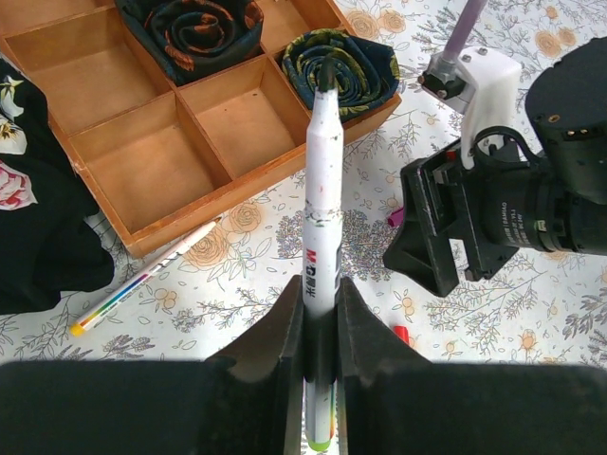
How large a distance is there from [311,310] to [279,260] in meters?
0.25

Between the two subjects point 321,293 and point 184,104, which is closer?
point 321,293

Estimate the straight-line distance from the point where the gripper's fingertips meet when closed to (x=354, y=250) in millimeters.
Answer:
225

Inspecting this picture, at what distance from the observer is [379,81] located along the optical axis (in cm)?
35.8

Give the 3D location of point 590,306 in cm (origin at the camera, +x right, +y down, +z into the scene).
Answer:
(31.1, 8.6, 42.0)

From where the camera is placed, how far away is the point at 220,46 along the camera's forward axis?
33.1 cm

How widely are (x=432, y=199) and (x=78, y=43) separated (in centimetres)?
30.4

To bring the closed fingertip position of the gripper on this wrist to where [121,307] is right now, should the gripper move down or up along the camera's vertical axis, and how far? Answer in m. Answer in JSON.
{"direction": "down", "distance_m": 0.039}

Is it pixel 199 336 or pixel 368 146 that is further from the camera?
pixel 368 146

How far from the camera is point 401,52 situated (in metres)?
0.44

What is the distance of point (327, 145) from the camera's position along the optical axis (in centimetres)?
8.7

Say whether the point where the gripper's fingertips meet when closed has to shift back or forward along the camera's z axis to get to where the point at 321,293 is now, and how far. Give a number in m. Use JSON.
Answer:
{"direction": "back", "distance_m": 0.044}

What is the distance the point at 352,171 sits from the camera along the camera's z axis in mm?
390

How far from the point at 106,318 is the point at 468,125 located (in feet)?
0.94

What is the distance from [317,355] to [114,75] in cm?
33.9

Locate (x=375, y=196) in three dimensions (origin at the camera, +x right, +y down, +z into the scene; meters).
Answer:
(0.069, -0.030, 0.390)

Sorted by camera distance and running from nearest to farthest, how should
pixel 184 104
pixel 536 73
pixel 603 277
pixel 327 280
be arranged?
pixel 327 280, pixel 184 104, pixel 603 277, pixel 536 73

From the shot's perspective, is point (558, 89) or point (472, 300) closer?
point (558, 89)

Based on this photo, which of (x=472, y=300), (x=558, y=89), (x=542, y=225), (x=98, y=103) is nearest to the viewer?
(x=558, y=89)

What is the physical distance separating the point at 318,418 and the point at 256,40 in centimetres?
30.1

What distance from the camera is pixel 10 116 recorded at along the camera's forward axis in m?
0.27

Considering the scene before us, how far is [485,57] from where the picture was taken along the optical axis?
25.0 cm

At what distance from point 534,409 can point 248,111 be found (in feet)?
1.22

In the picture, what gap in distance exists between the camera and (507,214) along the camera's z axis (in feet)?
0.81

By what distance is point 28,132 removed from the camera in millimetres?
273

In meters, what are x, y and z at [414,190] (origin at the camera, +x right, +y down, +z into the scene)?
(0.074, -0.025, 0.266)

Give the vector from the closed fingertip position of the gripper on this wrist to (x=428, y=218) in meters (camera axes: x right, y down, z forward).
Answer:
(0.076, -0.027, 0.119)
